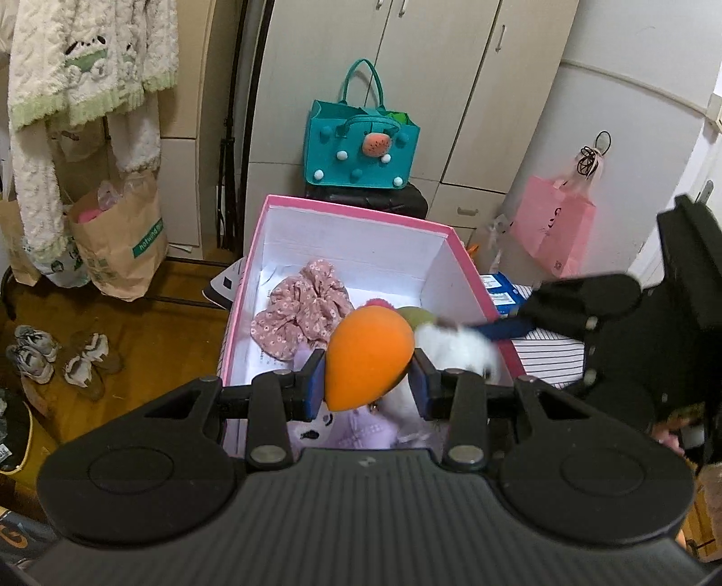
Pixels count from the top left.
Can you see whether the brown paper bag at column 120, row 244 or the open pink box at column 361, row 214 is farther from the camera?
The brown paper bag is deeper.
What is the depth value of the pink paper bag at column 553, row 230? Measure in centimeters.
It's about 96.1 centimeters away.
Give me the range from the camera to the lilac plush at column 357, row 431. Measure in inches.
The camera is 8.3 inches from the lilac plush at column 357, row 431.
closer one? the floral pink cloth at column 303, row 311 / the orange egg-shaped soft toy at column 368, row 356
The orange egg-shaped soft toy, it seems.
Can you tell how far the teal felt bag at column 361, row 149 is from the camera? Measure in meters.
Approximately 0.820 meters.
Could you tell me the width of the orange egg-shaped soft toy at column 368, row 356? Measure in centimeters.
Probably around 3.6 centimeters.
